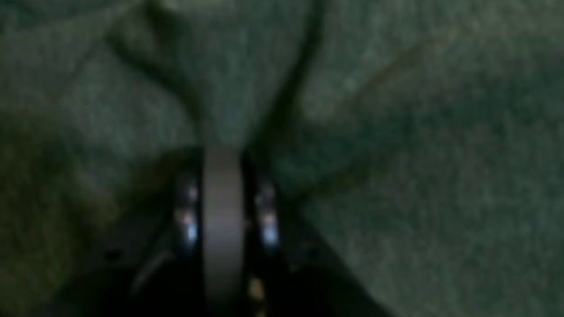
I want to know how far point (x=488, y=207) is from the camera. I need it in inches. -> 4.9 inches.
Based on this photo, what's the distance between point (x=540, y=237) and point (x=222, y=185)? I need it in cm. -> 7.6 centimetres.
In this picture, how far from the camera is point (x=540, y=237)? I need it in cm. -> 12.3 centimetres.
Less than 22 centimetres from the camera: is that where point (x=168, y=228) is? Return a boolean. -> True
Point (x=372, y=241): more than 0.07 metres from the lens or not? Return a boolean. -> True
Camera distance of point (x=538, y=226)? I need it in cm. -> 12.3 centimetres.
